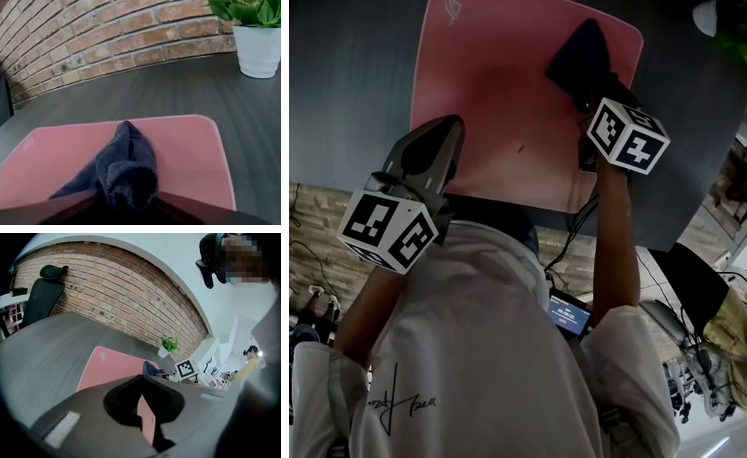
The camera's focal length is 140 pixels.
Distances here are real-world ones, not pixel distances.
### How far off is the spot at [138, 118] from the spot at [186, 162]? Round it.
~11 centimetres

### If I drew a straight line from the spot at [209, 220] to the spot at [154, 140], how long would it be? Round it.
~12 centimetres

### Now find how far the spot at [98, 116] is from the spot at [40, 79]. Round it.
~61 centimetres

### Is the spot at [138, 118] at a shallower depth than the spot at [98, 116]? Answer yes or no.
yes

